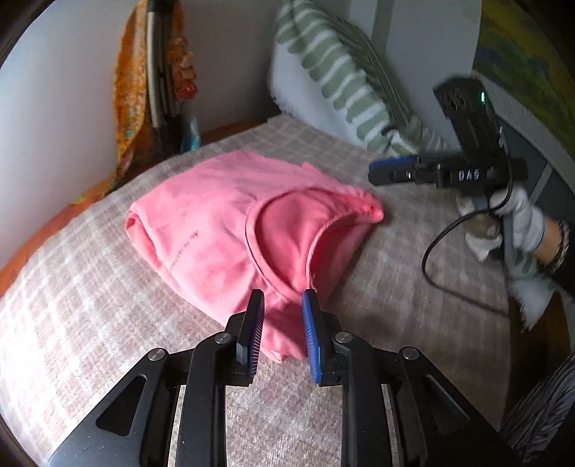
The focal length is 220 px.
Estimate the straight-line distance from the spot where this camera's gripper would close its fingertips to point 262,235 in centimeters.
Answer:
6.1

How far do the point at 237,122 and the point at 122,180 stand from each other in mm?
323

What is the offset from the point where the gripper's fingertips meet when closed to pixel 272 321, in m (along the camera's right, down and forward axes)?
(-0.006, 0.018, 0.004)

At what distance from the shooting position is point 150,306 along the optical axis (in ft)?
0.493

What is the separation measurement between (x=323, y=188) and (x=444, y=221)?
0.739 feet

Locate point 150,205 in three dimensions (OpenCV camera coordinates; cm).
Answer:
(-13.3, -3.3, 19.2)

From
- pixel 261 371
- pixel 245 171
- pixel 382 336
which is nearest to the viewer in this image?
pixel 261 371

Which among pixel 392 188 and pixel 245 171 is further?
pixel 392 188

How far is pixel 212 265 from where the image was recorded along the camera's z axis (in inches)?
6.19

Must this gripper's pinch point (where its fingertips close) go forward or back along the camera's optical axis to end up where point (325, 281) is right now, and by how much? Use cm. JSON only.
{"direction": "forward", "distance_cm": 4.7}

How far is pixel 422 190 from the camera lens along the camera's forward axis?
348mm

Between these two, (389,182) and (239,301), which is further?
(389,182)

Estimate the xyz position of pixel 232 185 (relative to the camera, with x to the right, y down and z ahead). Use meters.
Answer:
(-0.052, -0.054, 0.220)

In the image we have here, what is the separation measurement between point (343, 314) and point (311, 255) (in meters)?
0.056

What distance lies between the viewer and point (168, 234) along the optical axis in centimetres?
17.4

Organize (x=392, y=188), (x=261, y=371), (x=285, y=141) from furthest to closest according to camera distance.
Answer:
(x=285, y=141) → (x=392, y=188) → (x=261, y=371)

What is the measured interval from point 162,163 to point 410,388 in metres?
0.362

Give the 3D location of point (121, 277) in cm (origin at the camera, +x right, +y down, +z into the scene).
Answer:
(-15.0, 3.7, 16.3)

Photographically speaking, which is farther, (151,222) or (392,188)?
(392,188)

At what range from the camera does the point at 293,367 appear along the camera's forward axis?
134mm

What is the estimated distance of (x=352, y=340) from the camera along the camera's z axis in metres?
0.072

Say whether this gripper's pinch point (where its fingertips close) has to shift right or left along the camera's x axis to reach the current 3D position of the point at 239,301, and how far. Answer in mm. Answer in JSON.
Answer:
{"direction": "left", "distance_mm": 28}

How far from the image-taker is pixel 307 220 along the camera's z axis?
20.3cm

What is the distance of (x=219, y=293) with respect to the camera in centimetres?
14.4

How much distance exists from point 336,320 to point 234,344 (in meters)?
0.046

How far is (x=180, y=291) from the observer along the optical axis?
0.158m

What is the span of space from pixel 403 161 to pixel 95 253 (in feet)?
1.085
